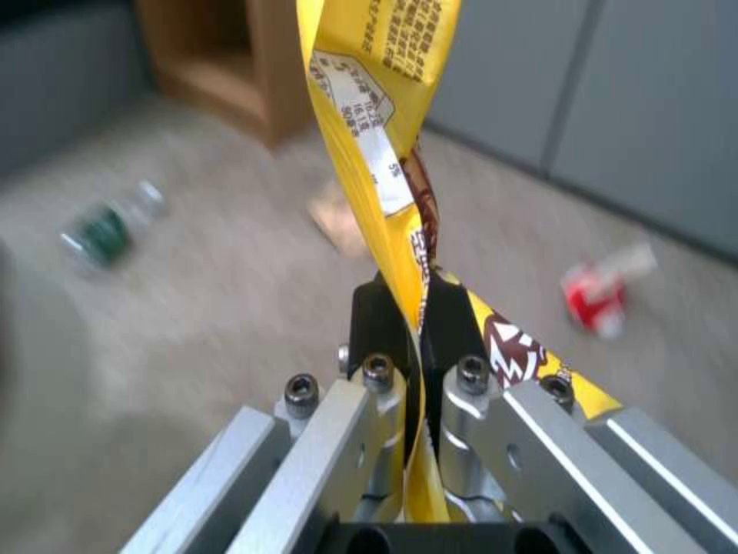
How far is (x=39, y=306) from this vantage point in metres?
0.61

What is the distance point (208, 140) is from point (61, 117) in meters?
0.29

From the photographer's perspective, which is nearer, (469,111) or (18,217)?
(18,217)

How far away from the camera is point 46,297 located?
2.031ft

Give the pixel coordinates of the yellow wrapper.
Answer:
[369,116]

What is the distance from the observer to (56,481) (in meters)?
0.45

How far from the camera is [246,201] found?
811 millimetres

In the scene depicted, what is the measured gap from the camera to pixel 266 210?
79.7 cm

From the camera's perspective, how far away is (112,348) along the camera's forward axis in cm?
57.0

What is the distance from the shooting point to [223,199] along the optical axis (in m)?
0.81

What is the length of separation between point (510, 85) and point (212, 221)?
0.70m

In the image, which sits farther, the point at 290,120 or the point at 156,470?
the point at 290,120

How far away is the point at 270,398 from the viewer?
0.54m

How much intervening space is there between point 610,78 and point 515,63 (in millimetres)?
190

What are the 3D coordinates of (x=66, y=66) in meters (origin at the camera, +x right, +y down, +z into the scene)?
(-0.645, -0.331, 0.790)

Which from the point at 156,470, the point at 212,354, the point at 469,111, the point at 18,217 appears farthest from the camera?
the point at 469,111

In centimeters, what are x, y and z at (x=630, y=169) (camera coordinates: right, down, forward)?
(56.0, -16.7, 79.3)

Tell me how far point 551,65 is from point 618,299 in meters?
0.39

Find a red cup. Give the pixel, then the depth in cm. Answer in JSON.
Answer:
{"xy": [596, 296], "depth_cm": 64.4}
